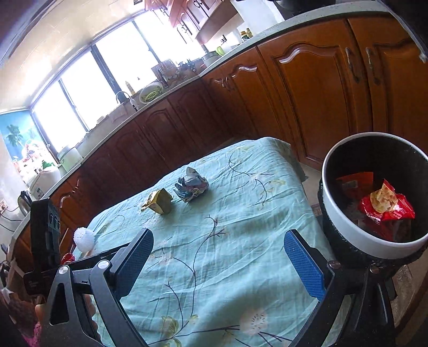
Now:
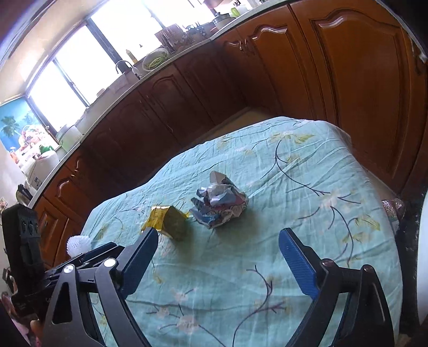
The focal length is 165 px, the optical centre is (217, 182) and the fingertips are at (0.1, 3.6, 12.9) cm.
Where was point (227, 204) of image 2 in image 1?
[195, 186]
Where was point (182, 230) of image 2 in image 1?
[168, 206]
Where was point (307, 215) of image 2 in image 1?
[241, 186]
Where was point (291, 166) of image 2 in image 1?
[236, 165]
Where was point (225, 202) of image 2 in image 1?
[194, 185]
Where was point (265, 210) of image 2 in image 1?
[218, 188]
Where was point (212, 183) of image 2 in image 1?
[187, 174]
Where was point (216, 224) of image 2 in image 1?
[189, 197]
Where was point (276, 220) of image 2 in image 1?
[223, 192]
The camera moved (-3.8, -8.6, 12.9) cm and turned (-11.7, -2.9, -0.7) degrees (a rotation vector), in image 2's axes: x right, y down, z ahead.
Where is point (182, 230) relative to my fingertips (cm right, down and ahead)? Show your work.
Same point in image 1: (168, 206)
Lens distortion: small
With the camera's turn undone = (168, 206) rotated by (11.7, 2.9, 0.7) degrees = (177, 171)
Disparity in y = 171 - 230 = -59 px
Pixels from centre = 171 - 182 = -11 px
Depth = (focal length * move down - pixels from centre * move ahead) / disparity = (165 * (-8.6) - (-11) * 12.9) / (-59) = (-1419 - (-141.9)) / (-59) = -1277.1 / (-59) = 21.6 cm
Right of the camera: about -4.8 cm
Down from the camera: about 6.5 cm
Offset = (right, down, depth) - fingertips = (-4.8, 6.5, 21.6) - (0.1, 3.6, 12.9) = (-4.9, 2.9, 8.7) cm
If I closed now, would that point be between the fingertips? no
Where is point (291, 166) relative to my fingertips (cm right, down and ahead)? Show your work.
Same point in image 1: (236, 165)
Lens distortion: too large to triangulate
Depth by eye: about 20.1 cm
Right of the camera: about 9.7 cm
Down from the camera: about -2.1 cm
Offset = (right, down, depth) - fingertips = (9.7, -2.1, 20.1) - (0.1, 3.6, 12.9) = (9.6, -5.7, 7.2) cm
If I closed now, would that point be between the fingertips? no
